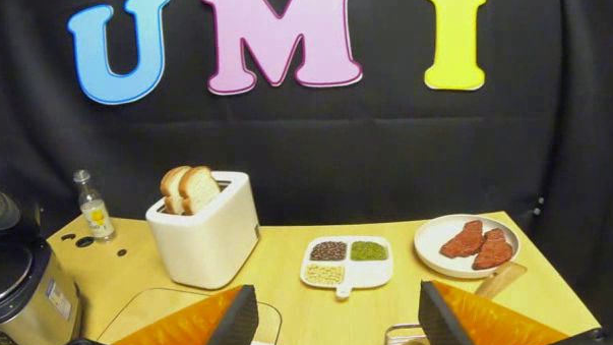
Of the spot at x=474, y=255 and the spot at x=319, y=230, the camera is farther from the spot at x=319, y=230.
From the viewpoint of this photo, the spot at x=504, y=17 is 63 centimeters away.
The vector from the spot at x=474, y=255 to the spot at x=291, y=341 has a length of 36 centimeters.
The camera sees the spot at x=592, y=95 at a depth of 59 centimeters.
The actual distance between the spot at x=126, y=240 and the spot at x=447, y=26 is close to 96 centimeters.
